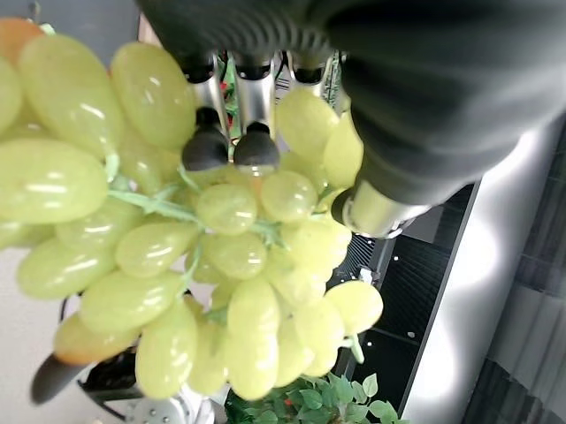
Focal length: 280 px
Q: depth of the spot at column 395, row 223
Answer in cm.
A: Roughly 9.3 cm from the viewpoint.
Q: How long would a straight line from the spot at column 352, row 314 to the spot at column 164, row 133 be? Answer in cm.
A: Looks like 11.9 cm.
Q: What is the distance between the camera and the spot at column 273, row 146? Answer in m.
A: Depth: 0.112 m.
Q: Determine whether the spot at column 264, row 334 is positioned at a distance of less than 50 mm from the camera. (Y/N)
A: N
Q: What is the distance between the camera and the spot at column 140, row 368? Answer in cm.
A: The spot at column 140, row 368 sits about 11.0 cm away.
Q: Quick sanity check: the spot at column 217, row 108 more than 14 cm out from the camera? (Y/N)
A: N
